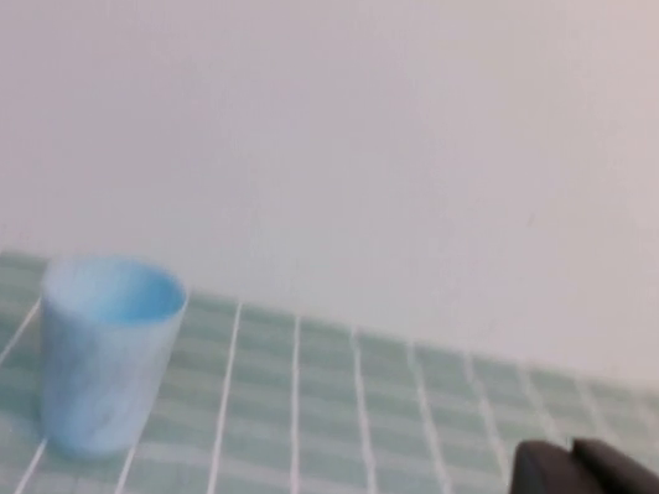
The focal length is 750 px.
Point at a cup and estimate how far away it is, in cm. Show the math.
Position in the image: (112, 308)
Edge pixels: (113, 258), (113, 452)
Apparent size = 452 - 258 = 194 px
Real size ≈ 10.7 cm
Depth = focal length · real size / apparent size = 750 · 10.7 / 194 = 41.4 cm
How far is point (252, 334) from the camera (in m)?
0.546
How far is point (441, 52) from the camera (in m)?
0.503
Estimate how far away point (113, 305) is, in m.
0.406
